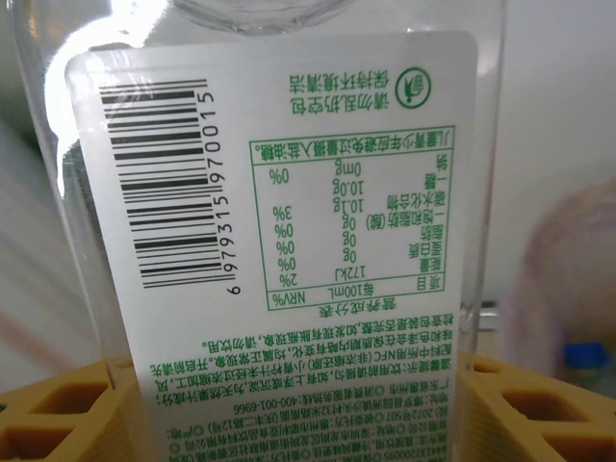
Not the pixel distance, the real one: how far is the spot at (65, 318) from the spot at (345, 392)? No need to be exact.

Roughly 35 inches.

Tell which is farther away: the spot at (235, 434) or the spot at (65, 318).

The spot at (65, 318).

What is the distance between the camera and the spot at (119, 105)? No need to be exact.

Roughly 2 inches.

The spot at (292, 356): less than 1.1 inches from camera? (Y/N)

N.

Please report the distance between the lens and the spot at (65, 266). No need to be exact.

Roughly 31 inches.

